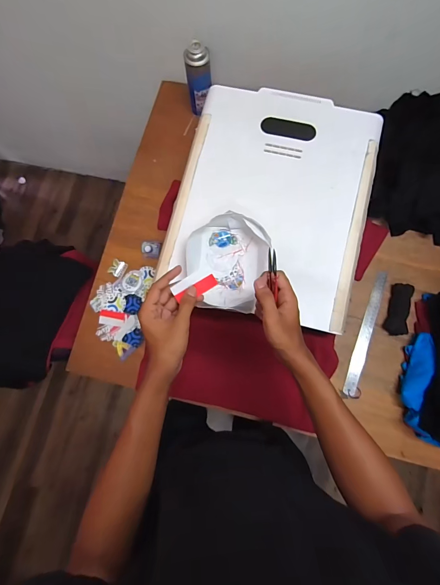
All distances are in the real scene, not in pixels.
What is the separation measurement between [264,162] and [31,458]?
166.4 centimetres

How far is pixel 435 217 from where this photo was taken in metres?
0.718

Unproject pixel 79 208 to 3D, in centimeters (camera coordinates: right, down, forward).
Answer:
(-81.5, -48.8, 168.8)

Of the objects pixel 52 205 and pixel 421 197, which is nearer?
pixel 421 197

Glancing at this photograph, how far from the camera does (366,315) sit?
0.742m

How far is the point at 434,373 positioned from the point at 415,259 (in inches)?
11.47

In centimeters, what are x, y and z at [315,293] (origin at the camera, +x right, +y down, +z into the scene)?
(19.5, 0.1, 60.3)

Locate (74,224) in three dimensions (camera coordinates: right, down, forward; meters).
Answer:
(-0.846, -0.396, 1.702)

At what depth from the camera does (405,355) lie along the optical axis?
710mm

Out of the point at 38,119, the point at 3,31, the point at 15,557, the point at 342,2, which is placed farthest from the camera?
the point at 38,119

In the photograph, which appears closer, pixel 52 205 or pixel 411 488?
pixel 411 488

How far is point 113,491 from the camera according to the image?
36.1 cm

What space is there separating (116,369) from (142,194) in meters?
0.480

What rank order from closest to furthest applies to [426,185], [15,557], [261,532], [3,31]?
[261,532], [426,185], [15,557], [3,31]

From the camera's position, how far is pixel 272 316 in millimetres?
412

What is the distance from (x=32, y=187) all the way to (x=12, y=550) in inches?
73.22

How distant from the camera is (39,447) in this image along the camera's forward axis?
1414mm

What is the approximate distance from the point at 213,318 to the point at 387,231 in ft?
1.685

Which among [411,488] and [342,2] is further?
[411,488]

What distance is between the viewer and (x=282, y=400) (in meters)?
0.715

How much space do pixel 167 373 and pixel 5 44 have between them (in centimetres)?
216.0

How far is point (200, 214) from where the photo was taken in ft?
2.104

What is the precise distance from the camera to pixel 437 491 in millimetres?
1357
